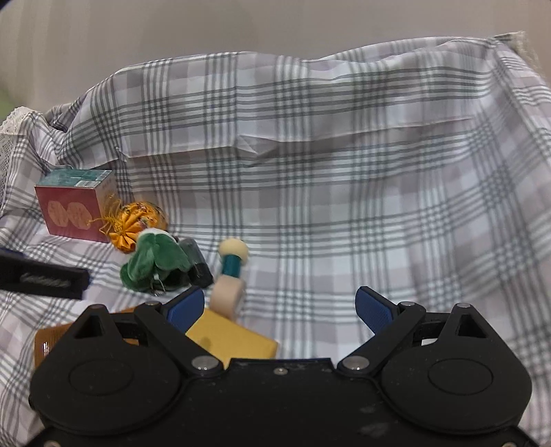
Say how far point <411, 315> is from point <391, 345>. (Unit: cm) Format: JSON
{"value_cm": 2.1}
i need the depth for point <391, 345>
(Unit: cm) Format: JSON
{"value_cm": 6.3}
In the actual world, point <261, 287> is how far from point <463, 291> in cm? Format: JSON
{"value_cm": 23.3}
Find the real distance, not the image one, between point <322, 268> and point <314, 239>. (Unit: cm) Format: JSON
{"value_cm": 4.1}
Is it the case that point <463, 291> is closer to the camera than point <475, 166>? Format: JSON
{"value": true}
Which sits further from the lens, point <261, 287> or point <411, 315>? Format: JSON
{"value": "point <261, 287>"}
